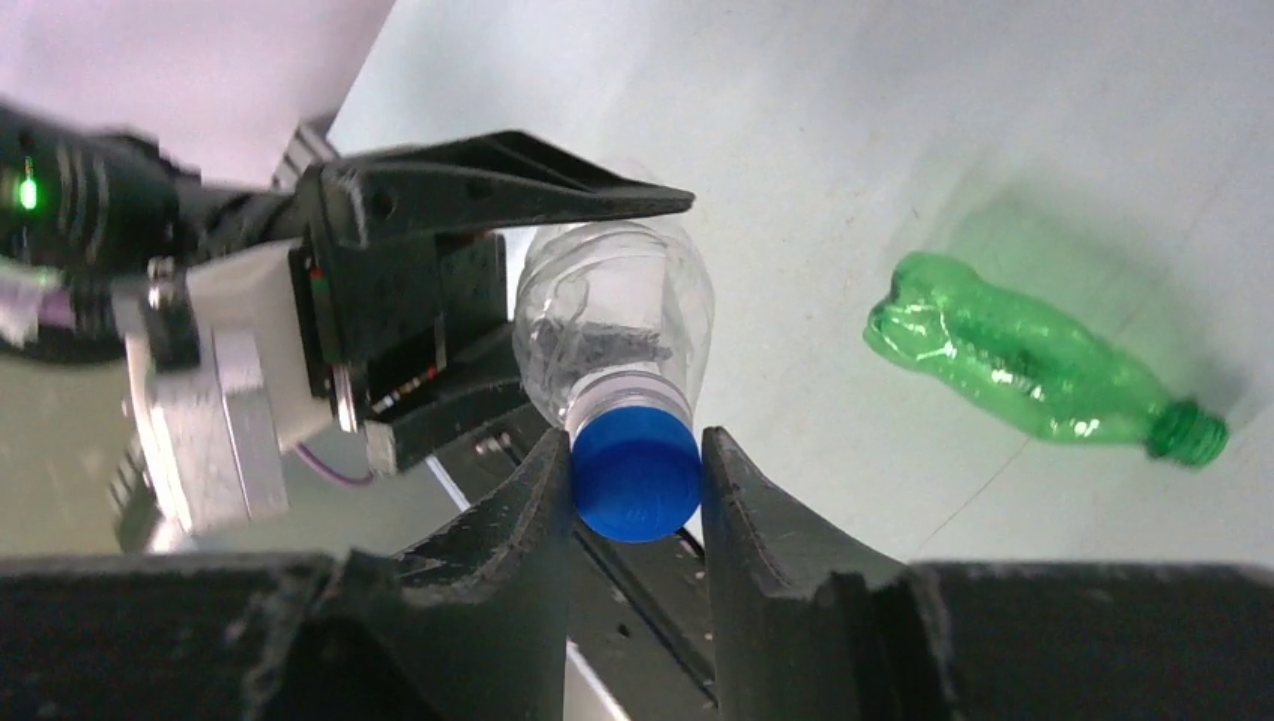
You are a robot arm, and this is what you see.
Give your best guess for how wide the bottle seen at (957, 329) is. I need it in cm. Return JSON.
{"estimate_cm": 5.4}

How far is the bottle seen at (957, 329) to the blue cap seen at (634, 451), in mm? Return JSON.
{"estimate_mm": 229}

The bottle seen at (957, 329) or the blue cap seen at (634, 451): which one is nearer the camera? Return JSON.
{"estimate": "blue cap"}

